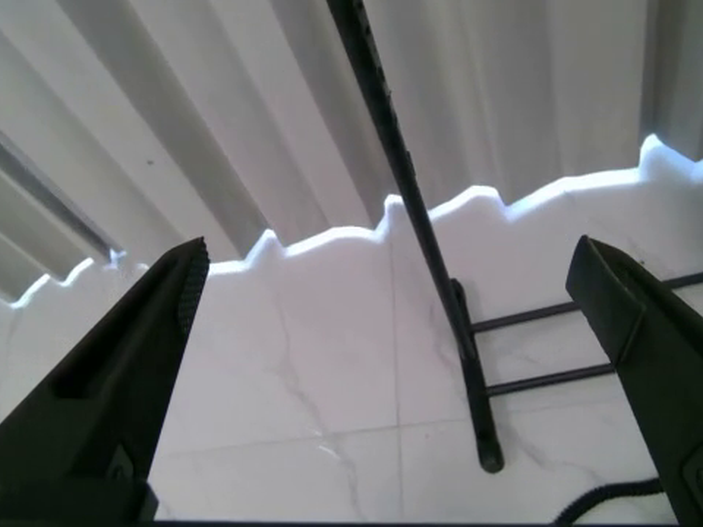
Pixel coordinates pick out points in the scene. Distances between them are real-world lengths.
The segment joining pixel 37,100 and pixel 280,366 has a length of 74.3 centimeters.
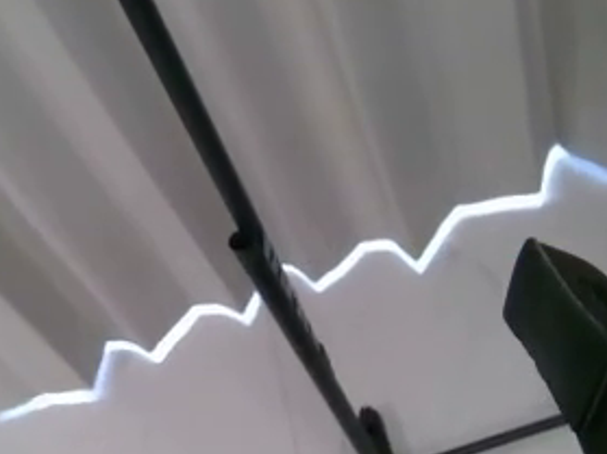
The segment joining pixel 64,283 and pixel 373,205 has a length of 57.1 centimeters.
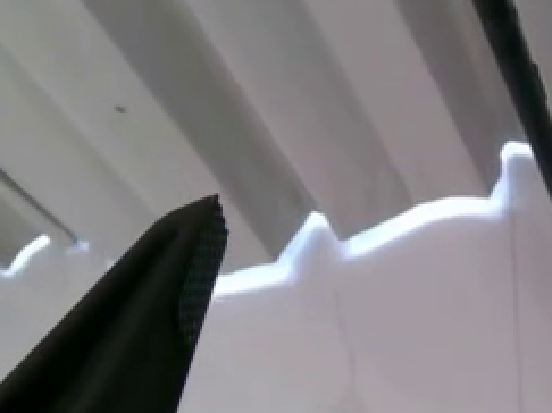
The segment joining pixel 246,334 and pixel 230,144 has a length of 30.2 centimeters.
